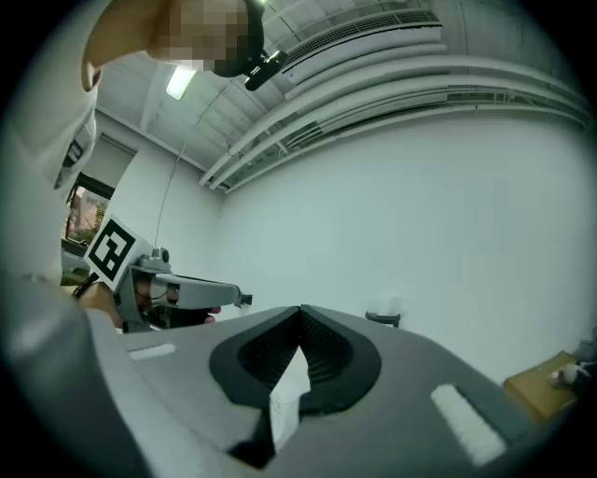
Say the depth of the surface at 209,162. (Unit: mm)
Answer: 1786 mm
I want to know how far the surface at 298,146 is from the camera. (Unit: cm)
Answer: 131.5 cm
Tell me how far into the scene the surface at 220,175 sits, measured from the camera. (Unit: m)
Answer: 1.706 m
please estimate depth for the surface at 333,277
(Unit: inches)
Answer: 32.0 in
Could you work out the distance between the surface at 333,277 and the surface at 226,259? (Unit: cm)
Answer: 132.5 cm
